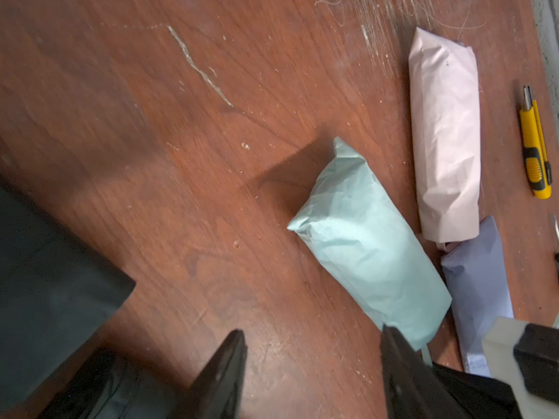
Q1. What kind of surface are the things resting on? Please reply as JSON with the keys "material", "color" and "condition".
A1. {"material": "wood or wood-look", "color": "reddish brown", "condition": "scratched and worn"}

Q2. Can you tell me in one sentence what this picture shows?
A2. Several wrapped packets in pale pink, light teal and lavender lie on a scratched reddish-brown wooden surface, along with a yellow and black utility knife and a dark item at the left, with black gripper fingers at the bottom edge.

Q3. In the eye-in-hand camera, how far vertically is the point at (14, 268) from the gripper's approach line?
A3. Up 1.3 cm.

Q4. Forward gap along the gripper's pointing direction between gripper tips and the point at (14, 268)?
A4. Around 1.8 cm.

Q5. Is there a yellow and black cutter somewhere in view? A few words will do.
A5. Yes, at the right edge.

